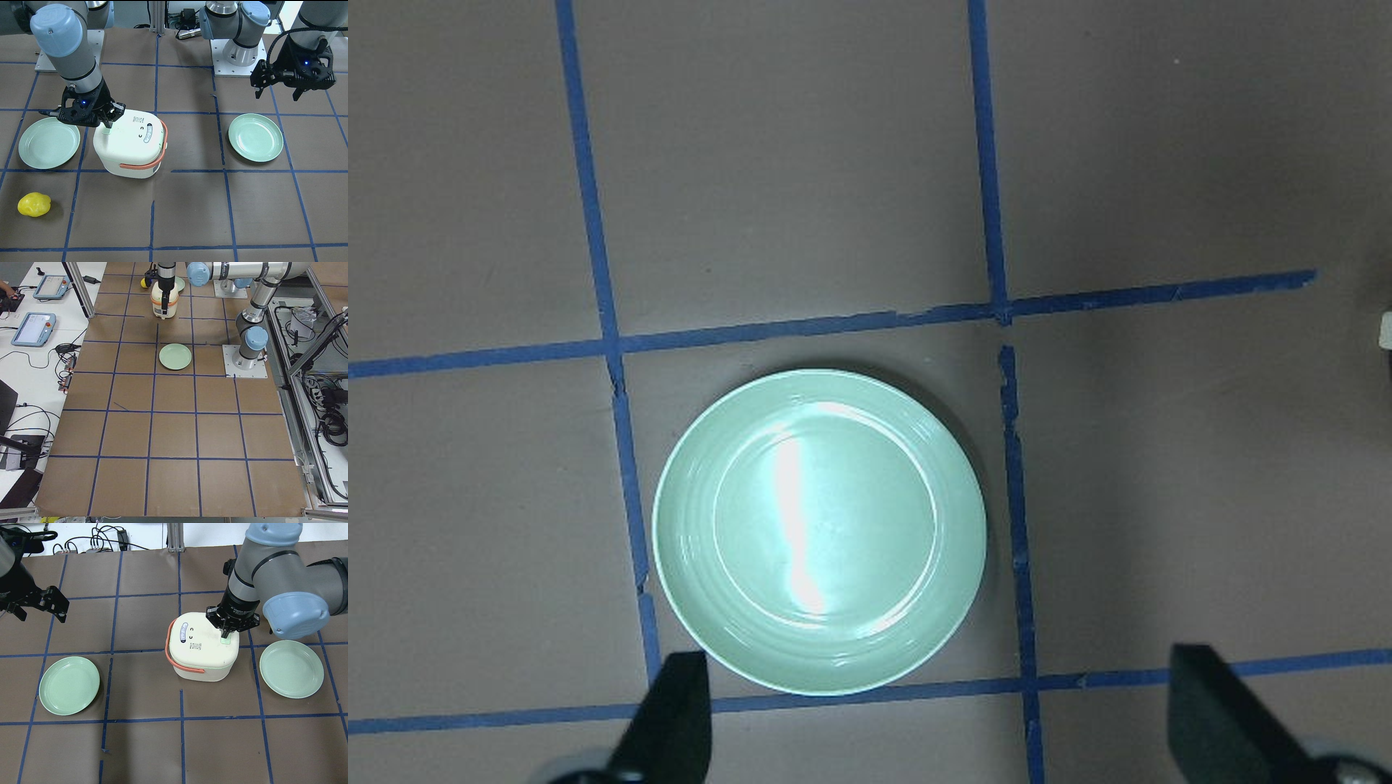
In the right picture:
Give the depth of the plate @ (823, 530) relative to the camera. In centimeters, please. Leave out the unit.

47.9

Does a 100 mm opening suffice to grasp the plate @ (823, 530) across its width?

nope

